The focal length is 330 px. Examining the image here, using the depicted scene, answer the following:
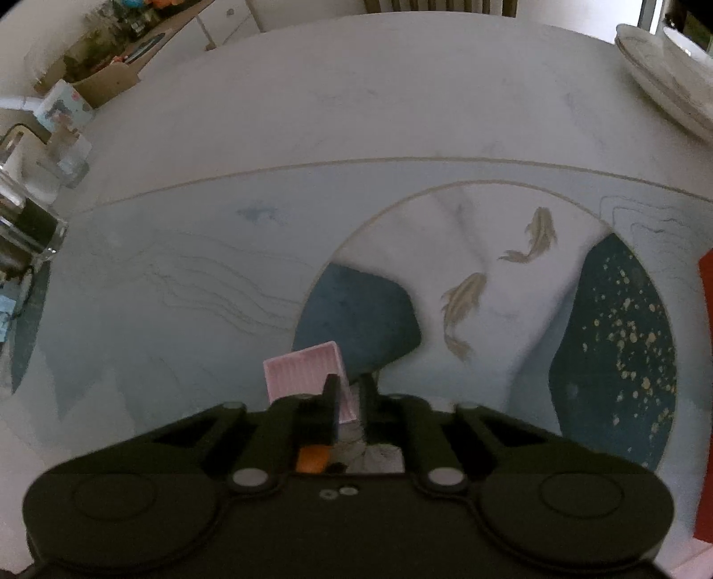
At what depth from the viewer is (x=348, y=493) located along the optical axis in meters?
0.053

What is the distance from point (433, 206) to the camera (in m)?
0.202

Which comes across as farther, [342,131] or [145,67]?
[145,67]

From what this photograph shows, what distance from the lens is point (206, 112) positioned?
0.304m

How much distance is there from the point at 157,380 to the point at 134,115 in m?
0.424

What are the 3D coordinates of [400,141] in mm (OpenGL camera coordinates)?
(37, 122, -227)

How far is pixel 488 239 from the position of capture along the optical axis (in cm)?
18.8

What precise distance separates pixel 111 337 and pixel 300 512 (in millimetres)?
263

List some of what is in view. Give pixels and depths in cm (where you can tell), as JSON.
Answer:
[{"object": "table", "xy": [223, 267], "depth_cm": 22.0}, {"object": "pink tray", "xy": [303, 372], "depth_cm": 15.3}, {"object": "orange fruit", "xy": [312, 459]}]

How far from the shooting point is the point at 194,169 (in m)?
0.269

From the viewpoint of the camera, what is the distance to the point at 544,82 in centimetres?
22.6

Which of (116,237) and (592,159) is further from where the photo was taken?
(116,237)

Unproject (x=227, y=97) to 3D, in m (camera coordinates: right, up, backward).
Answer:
(-0.140, 0.234, -0.305)

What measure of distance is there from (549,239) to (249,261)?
7.76 inches

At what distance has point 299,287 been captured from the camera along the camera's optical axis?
7.96 inches

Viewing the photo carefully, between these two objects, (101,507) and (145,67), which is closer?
(101,507)

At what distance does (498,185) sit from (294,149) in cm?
15.9

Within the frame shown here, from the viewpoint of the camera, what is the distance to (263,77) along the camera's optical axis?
0.304 m
